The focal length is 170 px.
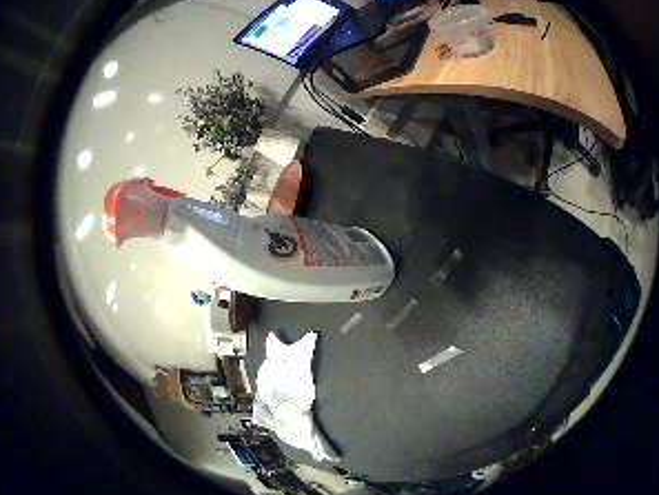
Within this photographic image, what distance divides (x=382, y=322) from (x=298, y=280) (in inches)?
5.40

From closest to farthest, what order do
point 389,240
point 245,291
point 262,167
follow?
point 245,291
point 389,240
point 262,167

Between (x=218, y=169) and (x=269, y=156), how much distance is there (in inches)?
9.72

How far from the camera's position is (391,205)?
20.8 cm

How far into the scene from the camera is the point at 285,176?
0.52 meters

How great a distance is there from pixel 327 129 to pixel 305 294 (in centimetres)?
49.0

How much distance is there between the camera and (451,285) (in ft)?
0.45

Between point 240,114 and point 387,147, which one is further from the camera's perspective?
point 240,114

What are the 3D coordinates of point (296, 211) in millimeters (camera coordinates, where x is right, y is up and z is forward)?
(-82, 83, 397)

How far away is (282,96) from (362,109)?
33.5 centimetres

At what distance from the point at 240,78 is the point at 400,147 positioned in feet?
1.80

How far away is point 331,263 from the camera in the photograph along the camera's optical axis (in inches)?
5.52

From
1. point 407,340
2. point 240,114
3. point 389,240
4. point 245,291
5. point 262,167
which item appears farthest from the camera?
point 262,167

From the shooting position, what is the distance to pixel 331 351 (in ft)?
0.87

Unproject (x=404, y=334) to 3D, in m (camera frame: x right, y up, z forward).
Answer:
(0.081, -0.102, 0.170)

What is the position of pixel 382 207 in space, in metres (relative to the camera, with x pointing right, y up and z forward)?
(0.074, 0.054, 0.220)

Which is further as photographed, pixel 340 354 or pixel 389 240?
pixel 340 354

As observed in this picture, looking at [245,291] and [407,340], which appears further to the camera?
[407,340]

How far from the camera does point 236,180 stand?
497 mm

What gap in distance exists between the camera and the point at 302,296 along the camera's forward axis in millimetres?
124

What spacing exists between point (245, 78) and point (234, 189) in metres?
0.40

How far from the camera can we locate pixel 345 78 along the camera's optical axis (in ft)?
1.10

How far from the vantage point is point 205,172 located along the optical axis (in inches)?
20.69
